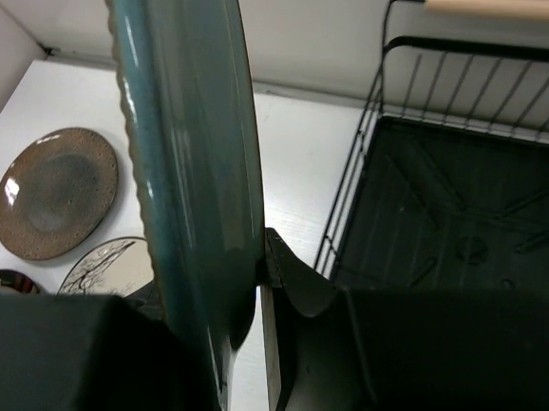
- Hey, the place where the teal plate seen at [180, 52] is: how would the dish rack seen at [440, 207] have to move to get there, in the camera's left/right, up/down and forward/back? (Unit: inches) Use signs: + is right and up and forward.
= (-10, 2, -16)
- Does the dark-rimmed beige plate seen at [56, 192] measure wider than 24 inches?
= No.
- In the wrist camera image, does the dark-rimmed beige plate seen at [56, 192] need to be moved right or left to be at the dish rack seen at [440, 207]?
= right
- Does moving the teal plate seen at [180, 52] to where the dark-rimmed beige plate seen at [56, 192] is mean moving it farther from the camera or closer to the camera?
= farther
